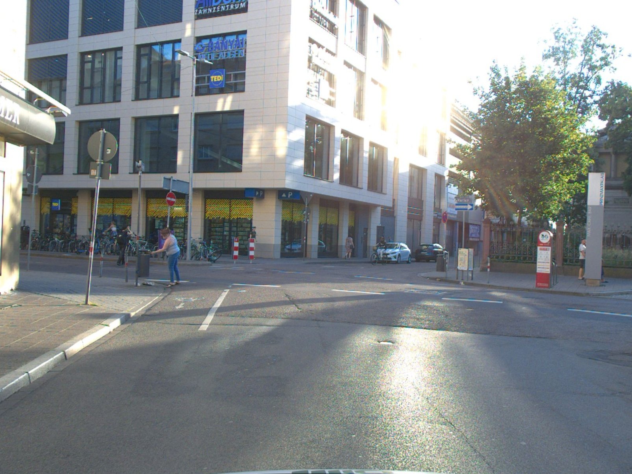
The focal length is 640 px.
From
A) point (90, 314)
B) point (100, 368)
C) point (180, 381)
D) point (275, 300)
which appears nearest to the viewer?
point (180, 381)

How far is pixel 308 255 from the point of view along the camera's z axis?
41.3 metres

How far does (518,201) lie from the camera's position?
32.4 m

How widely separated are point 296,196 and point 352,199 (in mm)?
8415

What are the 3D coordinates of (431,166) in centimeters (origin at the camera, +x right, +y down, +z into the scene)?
(1155, -668, 6393)

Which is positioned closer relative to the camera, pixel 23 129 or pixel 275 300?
pixel 23 129

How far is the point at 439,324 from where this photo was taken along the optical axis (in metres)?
11.7

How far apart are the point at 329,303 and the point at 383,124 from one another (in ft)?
122

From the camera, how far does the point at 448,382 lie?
7.14 metres

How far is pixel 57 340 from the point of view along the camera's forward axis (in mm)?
8479

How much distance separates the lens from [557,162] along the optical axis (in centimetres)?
3106

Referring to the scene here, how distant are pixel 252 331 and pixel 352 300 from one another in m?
5.20

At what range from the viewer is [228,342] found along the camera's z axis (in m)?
9.09

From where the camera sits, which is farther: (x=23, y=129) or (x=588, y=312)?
(x=588, y=312)

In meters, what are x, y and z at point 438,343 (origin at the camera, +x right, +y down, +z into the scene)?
(1.85, 1.53, 9.68)

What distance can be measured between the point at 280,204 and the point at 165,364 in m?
30.0

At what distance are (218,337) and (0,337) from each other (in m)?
2.94

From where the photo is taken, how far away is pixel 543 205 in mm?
31501

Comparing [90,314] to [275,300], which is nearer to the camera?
[90,314]

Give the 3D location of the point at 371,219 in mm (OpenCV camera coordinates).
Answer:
(4332, -1305, 49912)

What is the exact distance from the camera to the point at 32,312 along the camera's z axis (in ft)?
35.5

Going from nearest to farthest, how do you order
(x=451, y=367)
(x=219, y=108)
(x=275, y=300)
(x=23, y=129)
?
(x=451, y=367) → (x=23, y=129) → (x=275, y=300) → (x=219, y=108)

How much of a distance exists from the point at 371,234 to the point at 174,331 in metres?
40.5
